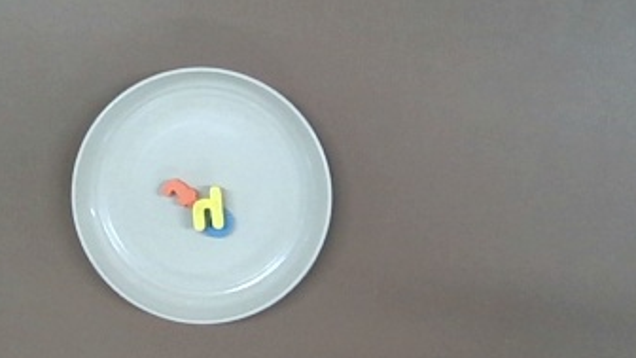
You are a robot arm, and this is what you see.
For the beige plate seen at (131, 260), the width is 199 millimetres.
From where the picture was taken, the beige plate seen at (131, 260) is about 584 millimetres away.
